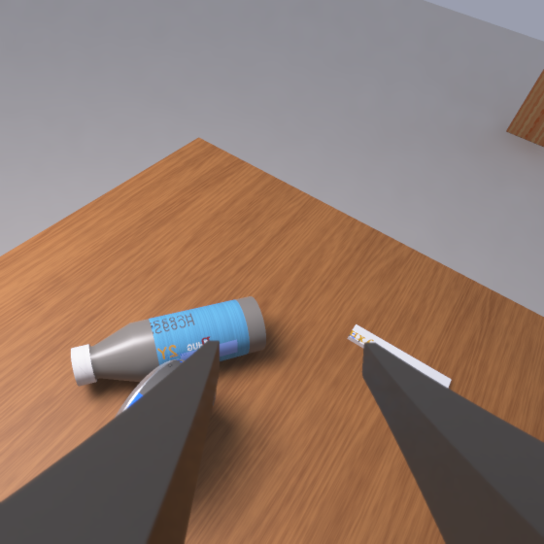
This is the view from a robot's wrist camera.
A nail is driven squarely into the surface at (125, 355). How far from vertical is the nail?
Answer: 37 deg
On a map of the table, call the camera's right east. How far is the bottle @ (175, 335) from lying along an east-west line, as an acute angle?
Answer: 21 deg
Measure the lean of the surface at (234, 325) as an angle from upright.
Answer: 63 deg
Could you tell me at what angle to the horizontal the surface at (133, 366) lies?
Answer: 60 deg
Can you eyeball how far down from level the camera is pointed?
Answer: 49 deg
